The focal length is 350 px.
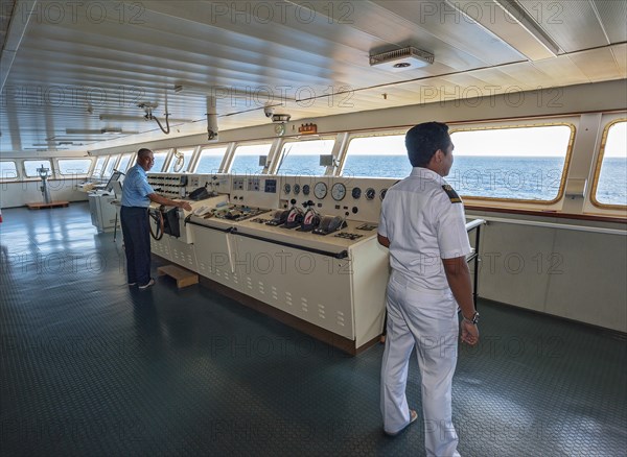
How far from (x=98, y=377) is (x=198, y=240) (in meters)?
1.76

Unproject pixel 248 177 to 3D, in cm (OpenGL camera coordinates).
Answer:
(-75, 58, -396)

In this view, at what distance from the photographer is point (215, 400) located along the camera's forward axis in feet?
7.00

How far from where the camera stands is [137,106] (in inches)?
169

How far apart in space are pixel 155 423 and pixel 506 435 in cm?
191

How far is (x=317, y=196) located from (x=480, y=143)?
7.24 ft

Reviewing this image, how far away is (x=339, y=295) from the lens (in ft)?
8.25

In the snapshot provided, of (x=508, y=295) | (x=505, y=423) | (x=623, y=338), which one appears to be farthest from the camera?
(x=508, y=295)

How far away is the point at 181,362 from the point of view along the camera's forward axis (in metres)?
2.54

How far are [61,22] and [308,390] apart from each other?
97.1 inches

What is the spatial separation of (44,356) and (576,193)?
4641mm

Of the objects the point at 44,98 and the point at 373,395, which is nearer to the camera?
the point at 373,395

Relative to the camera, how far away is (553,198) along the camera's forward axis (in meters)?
3.40

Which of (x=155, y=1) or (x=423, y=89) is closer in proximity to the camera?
(x=155, y=1)

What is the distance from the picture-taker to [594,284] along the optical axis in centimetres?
296

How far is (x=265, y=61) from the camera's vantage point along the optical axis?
252 centimetres

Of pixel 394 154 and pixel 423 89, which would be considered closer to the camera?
pixel 423 89

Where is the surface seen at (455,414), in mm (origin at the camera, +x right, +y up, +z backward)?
(810, -1067, -1979)

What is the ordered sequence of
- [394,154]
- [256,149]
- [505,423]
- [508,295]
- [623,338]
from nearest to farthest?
1. [505,423]
2. [623,338]
3. [508,295]
4. [394,154]
5. [256,149]

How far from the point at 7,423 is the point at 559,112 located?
4.75 meters

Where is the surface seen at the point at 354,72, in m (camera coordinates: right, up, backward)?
(0.34, 1.28, -2.84)

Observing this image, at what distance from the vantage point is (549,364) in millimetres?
2469

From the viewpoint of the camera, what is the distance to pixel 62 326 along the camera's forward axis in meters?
3.14
